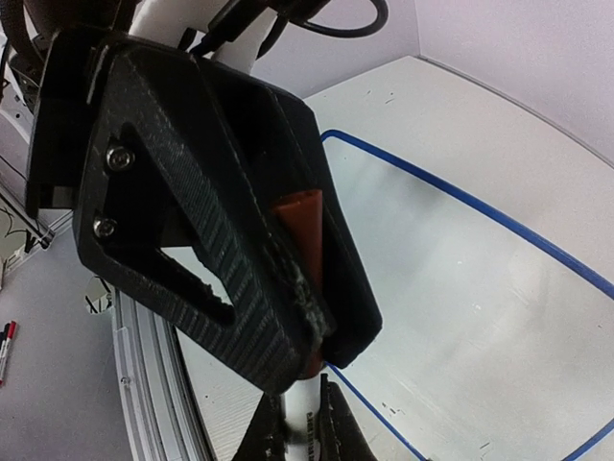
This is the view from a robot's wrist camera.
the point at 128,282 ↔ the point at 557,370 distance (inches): 8
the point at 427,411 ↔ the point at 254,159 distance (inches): 9
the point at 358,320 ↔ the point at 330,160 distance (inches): 8
